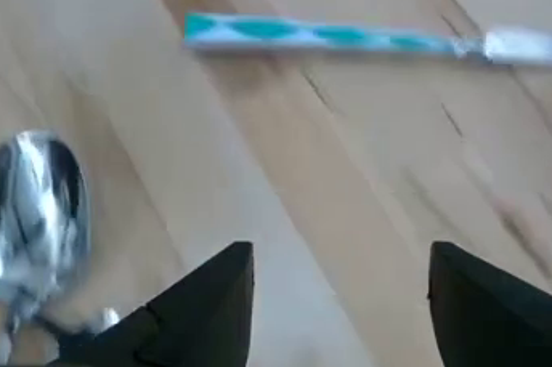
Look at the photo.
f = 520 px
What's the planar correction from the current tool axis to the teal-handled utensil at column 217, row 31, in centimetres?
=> 4.4 to the left and 3.5 up
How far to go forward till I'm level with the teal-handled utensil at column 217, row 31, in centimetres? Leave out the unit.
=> 13.0
